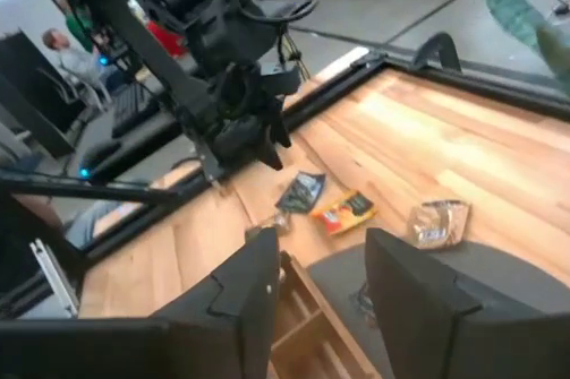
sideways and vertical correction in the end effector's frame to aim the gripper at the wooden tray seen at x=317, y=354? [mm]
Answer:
15 mm right; 222 mm down
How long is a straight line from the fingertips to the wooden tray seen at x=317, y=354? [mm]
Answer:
281 mm
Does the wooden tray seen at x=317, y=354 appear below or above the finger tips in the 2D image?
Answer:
below
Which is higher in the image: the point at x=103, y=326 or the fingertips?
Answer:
the fingertips
